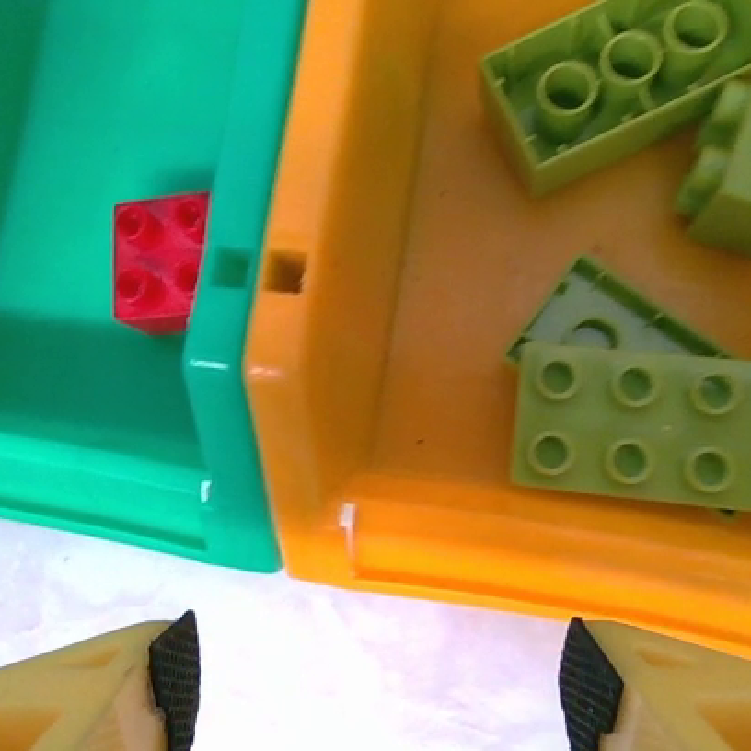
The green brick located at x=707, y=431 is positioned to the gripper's right.
